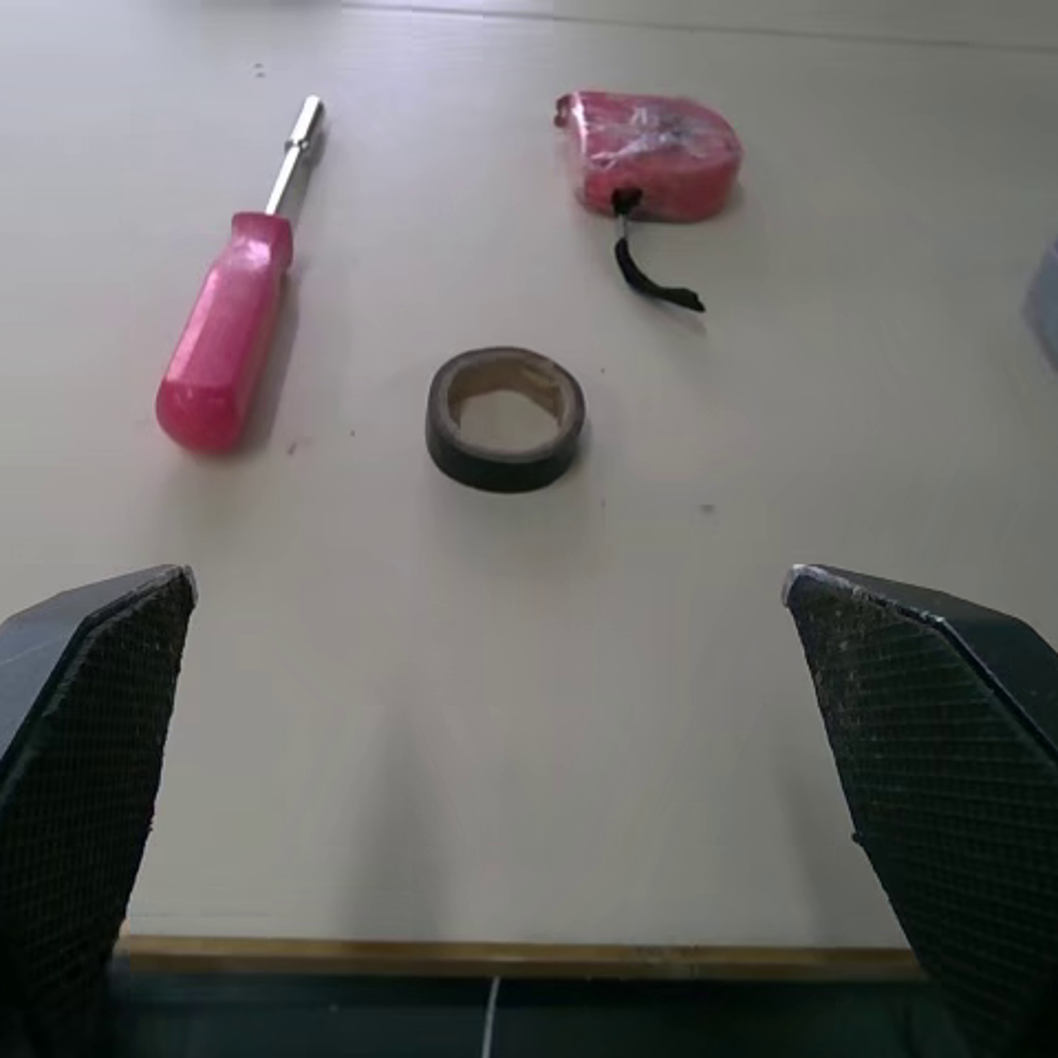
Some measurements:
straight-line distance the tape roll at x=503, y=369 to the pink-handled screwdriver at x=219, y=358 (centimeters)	7.5
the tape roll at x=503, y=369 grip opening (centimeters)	3.8
